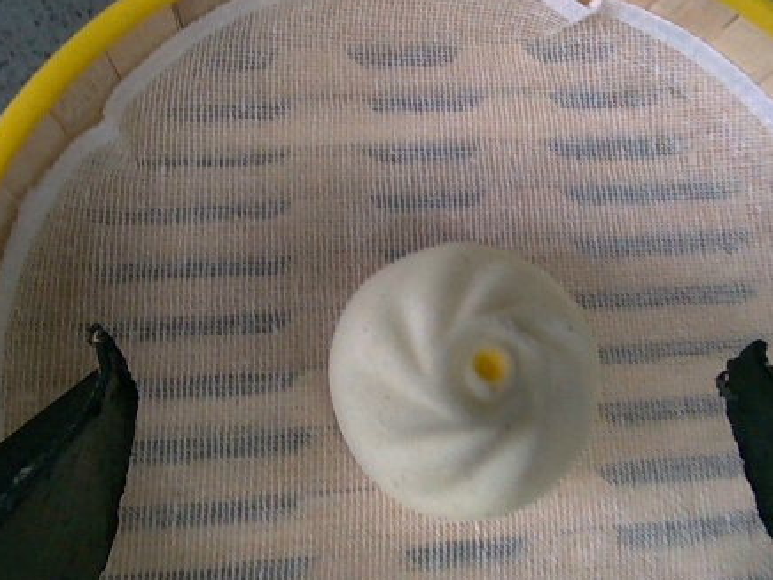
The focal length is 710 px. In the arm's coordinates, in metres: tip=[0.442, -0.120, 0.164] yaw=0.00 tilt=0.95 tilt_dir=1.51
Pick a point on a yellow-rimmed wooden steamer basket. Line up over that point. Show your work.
Yellow-rimmed wooden steamer basket: pixel (252, 540)
Spot straight below the gripper: (389, 420)
Offset right in the picture ≈ -0.025 m
Offset up in the picture ≈ -0.021 m
Picture right, in the arm's axes = (cos(yaw), sin(yaw)) = (cos(0.00), sin(0.00)) = (1.000, 0.000)
Picture up, in the arm's axes = (-sin(yaw), cos(yaw)) = (0.000, 1.000)
Move = offset right × picture right + offset up × picture up = -0.025 × (1.000, 0.000) + (-0.021) × (0.000, 1.000) = (-0.025, -0.021) m
Goal = tip + move = (0.442, -0.120) + (-0.025, -0.021) = (0.417, -0.141) m
Length of the move = √((-0.025)² + (-0.021)²) = 0.033 m
Already lined up (within 0.02 m)? 0.033 ≥ 0.02, so no
